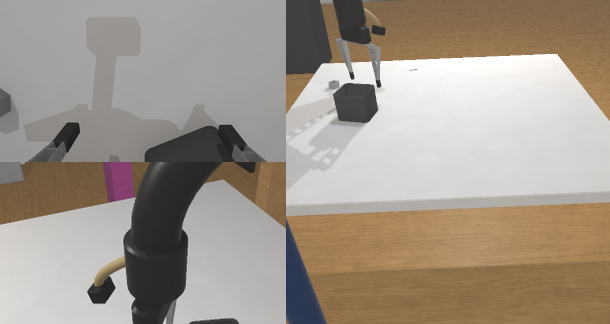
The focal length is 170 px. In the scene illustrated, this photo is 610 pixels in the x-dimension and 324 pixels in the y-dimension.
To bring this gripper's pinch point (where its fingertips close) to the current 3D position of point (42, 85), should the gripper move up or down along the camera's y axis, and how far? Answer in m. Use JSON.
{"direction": "up", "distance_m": 0.032}

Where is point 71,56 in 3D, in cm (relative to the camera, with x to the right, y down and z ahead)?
(-7.1, -2.4, 17.3)

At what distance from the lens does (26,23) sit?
6.47 inches

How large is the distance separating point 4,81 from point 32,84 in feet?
0.094

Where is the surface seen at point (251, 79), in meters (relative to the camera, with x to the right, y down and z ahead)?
(0.110, -0.002, 0.177)

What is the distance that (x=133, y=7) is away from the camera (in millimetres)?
159

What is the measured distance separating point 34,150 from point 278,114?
0.279 metres

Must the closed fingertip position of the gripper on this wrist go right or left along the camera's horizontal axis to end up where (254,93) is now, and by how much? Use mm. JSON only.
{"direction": "right", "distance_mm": 112}

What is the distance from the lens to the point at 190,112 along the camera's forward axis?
0.621ft

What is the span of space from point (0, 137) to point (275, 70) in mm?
307

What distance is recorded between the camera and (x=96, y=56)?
0.566 ft

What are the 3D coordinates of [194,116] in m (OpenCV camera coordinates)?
(0.056, 0.039, 0.191)

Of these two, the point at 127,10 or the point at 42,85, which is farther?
the point at 42,85

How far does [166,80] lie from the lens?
7.04 inches

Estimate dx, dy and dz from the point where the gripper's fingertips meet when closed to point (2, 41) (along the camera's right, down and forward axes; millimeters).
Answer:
(-140, -75, 35)

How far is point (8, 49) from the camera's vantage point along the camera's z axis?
0.563ft

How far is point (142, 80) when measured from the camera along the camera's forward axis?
0.588 feet

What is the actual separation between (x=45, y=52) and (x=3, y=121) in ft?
0.320

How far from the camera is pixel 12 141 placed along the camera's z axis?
0.203m

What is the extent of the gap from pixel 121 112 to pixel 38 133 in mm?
99

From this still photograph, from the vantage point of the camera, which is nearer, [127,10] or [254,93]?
[127,10]

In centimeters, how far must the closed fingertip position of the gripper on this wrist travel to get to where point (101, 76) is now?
7.6

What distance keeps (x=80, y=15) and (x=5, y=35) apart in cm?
7.7

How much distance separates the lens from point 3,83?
0.598 ft
